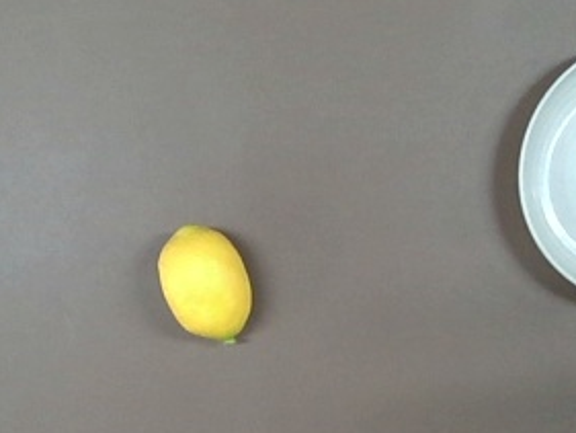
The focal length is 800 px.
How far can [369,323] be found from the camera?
0.62 metres

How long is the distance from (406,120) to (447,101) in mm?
34

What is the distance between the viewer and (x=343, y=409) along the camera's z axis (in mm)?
621

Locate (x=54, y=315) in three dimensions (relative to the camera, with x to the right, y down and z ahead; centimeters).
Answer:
(-18.5, 7.8, 61.5)

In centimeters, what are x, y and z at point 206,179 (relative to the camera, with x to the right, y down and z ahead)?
(-6.4, -2.7, 62.3)

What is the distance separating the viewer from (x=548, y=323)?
0.63 meters

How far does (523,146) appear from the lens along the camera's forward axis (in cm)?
60.5

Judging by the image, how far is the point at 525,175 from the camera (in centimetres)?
61.0

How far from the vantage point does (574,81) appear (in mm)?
618

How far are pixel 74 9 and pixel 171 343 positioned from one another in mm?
265

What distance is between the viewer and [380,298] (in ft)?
2.05

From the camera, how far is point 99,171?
24.40 inches

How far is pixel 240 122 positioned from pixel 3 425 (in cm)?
30.6

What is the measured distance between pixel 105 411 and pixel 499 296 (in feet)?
1.06

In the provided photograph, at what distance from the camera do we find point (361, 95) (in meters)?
0.63

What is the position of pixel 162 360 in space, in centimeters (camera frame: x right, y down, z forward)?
(-9.9, 11.4, 61.7)

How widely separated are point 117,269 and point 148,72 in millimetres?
152

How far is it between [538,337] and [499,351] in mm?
32
